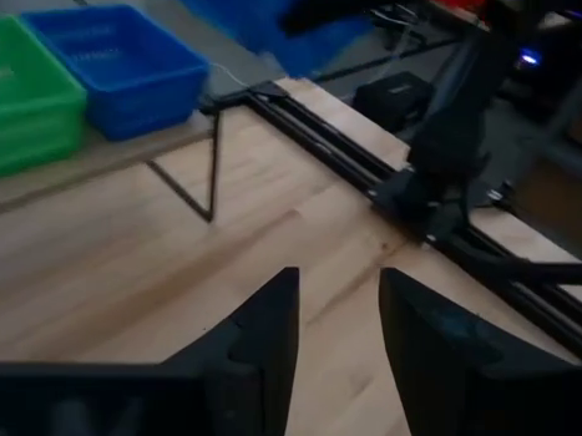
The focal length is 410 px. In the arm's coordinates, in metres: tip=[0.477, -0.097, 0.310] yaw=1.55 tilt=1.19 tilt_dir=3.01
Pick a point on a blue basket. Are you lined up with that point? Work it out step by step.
Blue basket: pixel (107, 59)
Where the gripper would land if lowered vertically: below the picture
Offset right in the picture ≈ -0.204 m
Offset up in the picture ≈ 0.376 m
Picture right, in the arm's axes = (cos(yaw), sin(yaw)) = (cos(1.55), sin(1.55)) = (0.021, 1.000)
Picture up, in the arm's axes = (-sin(yaw), cos(yaw)) = (-1.000, 0.021)
Move = offset right × picture right + offset up × picture up = -0.204 × (0.021, 1.000) + 0.376 × (-1.000, 0.021) = (-0.380, -0.196) m
New position = tip + move = (0.477, -0.097) + (-0.380, -0.196) = (0.097, -0.293) m
Length of the move = √((-0.380)² + (-0.196)²) = 0.428 m
Lined up (within 0.02 m)? 0.428 ≥ 0.02, so no
